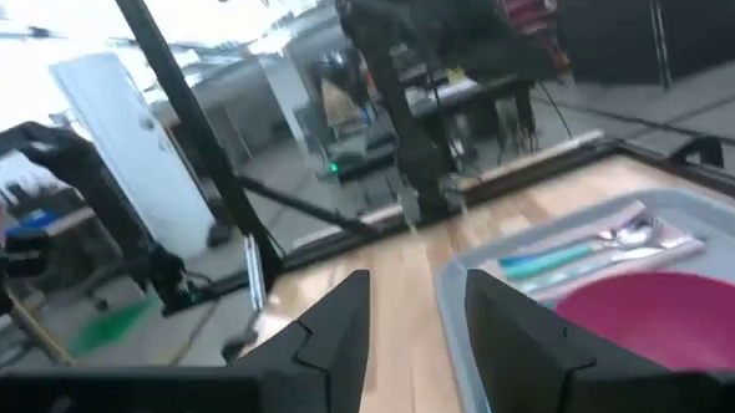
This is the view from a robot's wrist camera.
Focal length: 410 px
<question>Depth reading at the spot at pixel x=188, y=386, in feet? Return JSON.</question>
<answer>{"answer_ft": 0.1}</answer>
<question>Along the viewing direction, how far away is the spot at pixel x=196, y=64, in feet? Return JSON.</question>
<answer>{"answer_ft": 14.4}</answer>
<question>Please tell me whether the spot at pixel x=688, y=30 or the spot at pixel x=396, y=82 is farther from the camera. Return JSON.</question>
<answer>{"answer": "spot at pixel x=688, y=30"}</answer>
<question>Give me the range from the camera to the spot at pixel x=578, y=329. [feet] Return JSON.</question>
<answer>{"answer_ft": 0.2}</answer>
<question>How far away from the viewer does the spot at pixel x=23, y=64 sit, in feet? Return JSON.</question>
<answer>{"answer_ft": 12.0}</answer>
<question>From the camera, how far is the spot at pixel x=147, y=92, in feet? Return JSON.</question>
<answer>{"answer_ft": 13.1}</answer>
<question>Measure how far the spot at pixel x=578, y=329 and the spot at pixel x=23, y=64 are from each other. [feet] Return JSON.</question>
<answer>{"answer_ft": 16.1}</answer>
